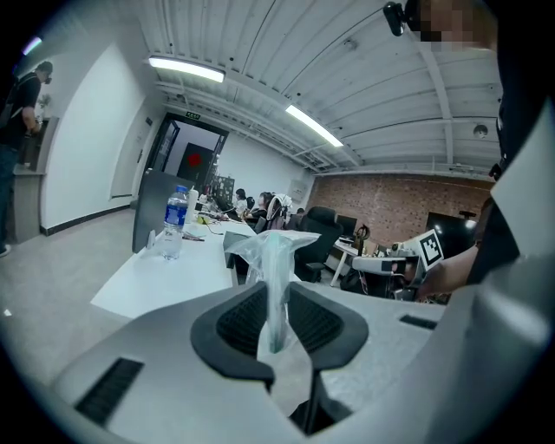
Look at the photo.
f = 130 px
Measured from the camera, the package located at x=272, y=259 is eleven centimetres away.
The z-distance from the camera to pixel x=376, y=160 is two hundred fifty-seven centimetres.
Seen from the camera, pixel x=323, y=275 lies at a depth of two hundred sixty-six centimetres.
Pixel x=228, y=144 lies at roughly three hundred seventeen centimetres from the camera.
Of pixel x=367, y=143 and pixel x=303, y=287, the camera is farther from pixel x=367, y=143.
